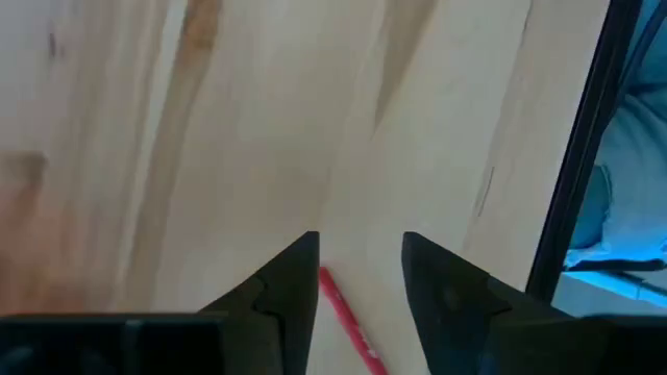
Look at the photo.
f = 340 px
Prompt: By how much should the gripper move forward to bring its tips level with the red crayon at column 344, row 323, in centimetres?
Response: That'd be 6.1 centimetres.

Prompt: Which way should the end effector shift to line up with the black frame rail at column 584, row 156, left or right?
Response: Going by the photo, right.

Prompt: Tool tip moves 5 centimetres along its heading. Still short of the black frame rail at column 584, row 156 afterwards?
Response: yep

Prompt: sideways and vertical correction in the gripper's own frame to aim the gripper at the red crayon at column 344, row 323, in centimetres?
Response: Move the gripper 0.5 centimetres left and 8.4 centimetres down.

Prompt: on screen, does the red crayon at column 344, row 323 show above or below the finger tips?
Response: The red crayon at column 344, row 323 appears below the finger tips in the picture.

